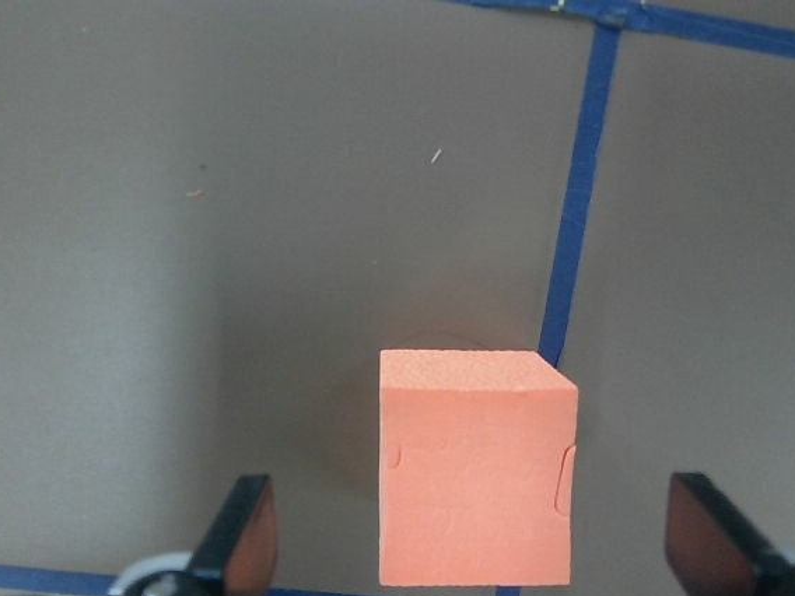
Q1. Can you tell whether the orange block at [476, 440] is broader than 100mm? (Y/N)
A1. N

